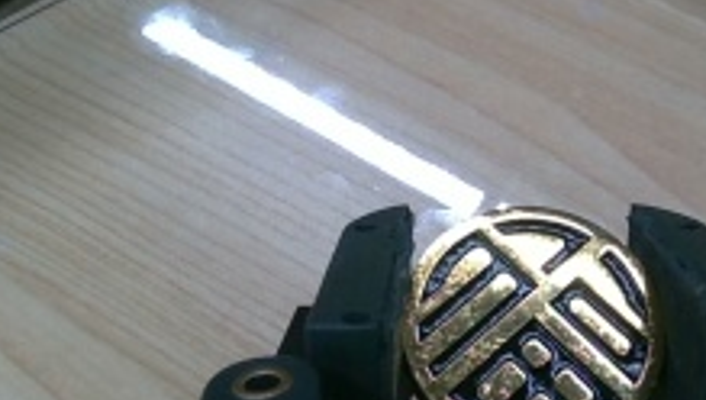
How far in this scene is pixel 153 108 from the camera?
168mm

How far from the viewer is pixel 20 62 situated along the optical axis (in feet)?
0.588

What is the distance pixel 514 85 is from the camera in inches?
6.34

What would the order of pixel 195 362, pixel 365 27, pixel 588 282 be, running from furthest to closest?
pixel 365 27 > pixel 195 362 > pixel 588 282

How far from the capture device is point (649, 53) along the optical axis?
0.533 feet

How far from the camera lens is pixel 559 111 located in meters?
0.156

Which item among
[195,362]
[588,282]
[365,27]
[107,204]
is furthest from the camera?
[365,27]

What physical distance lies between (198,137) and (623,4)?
10.9cm

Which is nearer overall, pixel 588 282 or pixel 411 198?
pixel 588 282

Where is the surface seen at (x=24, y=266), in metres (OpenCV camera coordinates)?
(-0.064, 0.013, 0.149)

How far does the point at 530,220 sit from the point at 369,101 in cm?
8.2

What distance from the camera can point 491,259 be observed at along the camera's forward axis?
0.283ft

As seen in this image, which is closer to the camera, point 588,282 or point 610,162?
point 588,282

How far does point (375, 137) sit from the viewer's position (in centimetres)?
15.7

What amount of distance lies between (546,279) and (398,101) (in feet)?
0.283

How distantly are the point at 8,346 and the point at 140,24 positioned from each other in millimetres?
84

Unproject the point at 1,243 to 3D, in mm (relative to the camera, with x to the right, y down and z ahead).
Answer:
(-69, 9, 152)

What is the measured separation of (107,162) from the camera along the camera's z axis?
161 millimetres

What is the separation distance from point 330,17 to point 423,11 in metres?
0.023

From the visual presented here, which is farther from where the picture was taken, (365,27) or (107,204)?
(365,27)

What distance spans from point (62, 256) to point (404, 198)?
69mm

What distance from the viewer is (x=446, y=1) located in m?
0.178

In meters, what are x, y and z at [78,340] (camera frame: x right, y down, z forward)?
(-0.050, 0.026, 0.139)
